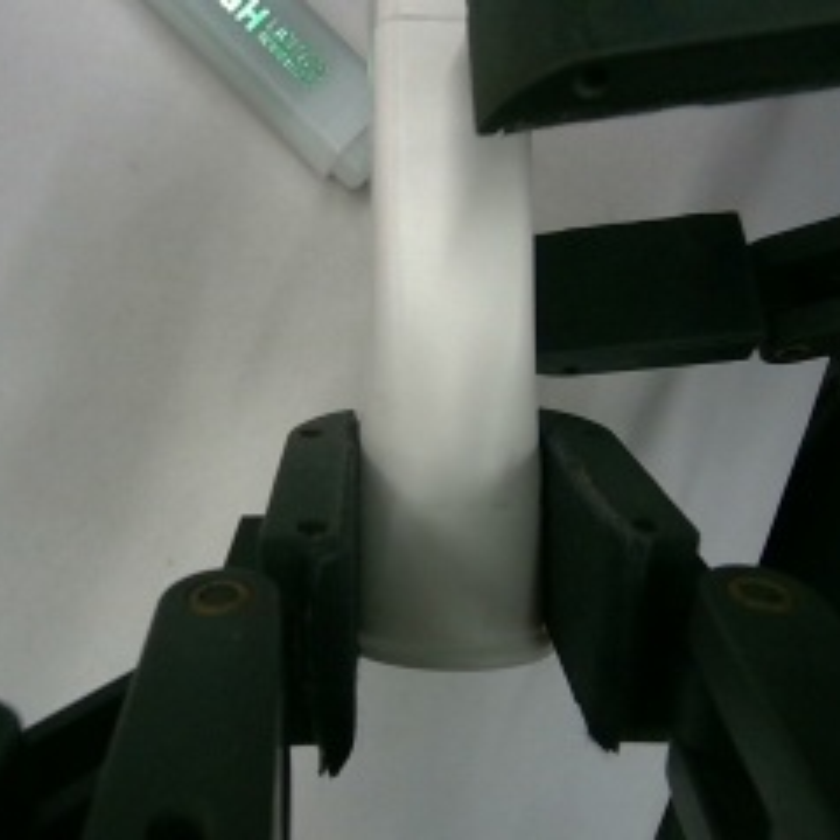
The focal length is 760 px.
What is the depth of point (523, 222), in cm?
8.4
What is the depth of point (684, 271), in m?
0.122
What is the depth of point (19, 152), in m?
0.171
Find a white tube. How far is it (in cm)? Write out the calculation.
Position in the image: (449, 491)
Edge pixels: (376, 334), (530, 334)
Size in the image = 530 − 376 = 154 px
True size ≈ 1.7 cm
Distance from the camera = focal length × true size / size in the image = 760 × 1.7 / 154 = 8.4 cm
